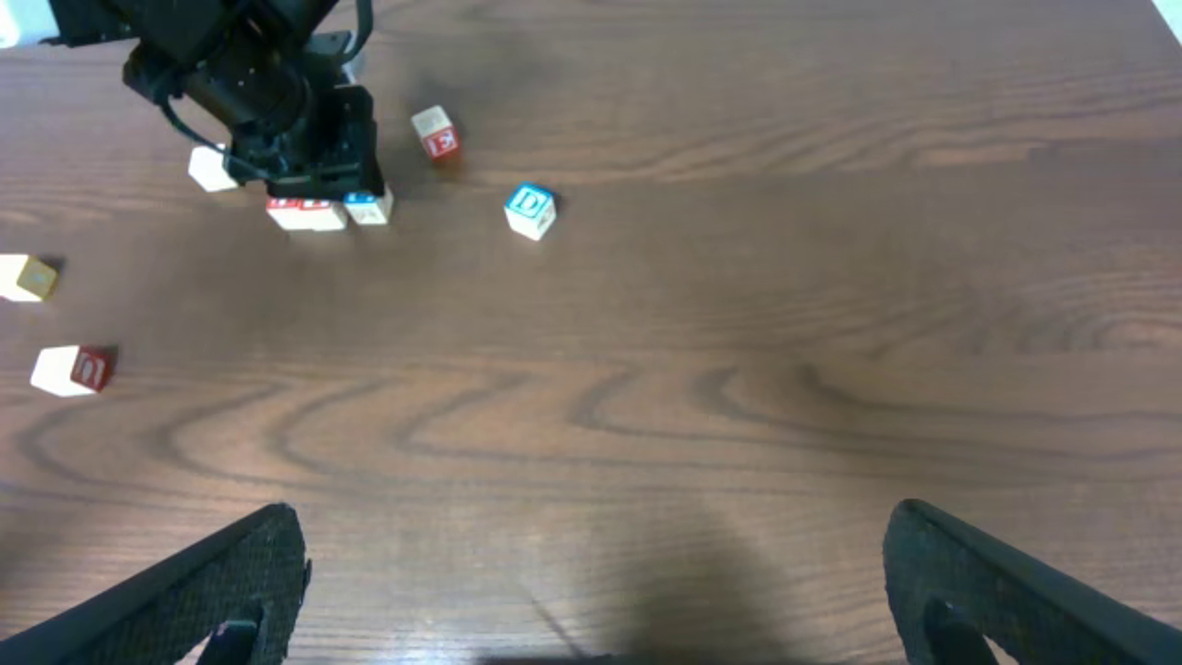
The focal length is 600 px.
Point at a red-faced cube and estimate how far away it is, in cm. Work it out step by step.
Pixel: (76, 368)
Opposite edges: (72, 346), (72, 396)
Size in pixels = 396 - 346 = 50 px
Real size ≈ 4.0 cm
Distance from the camera = focal length * real size / size in pixels = 600 * 4.0 / 50 = 48.0 cm
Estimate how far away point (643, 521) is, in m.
0.410
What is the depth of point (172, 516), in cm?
43.8
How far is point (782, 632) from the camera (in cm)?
37.5
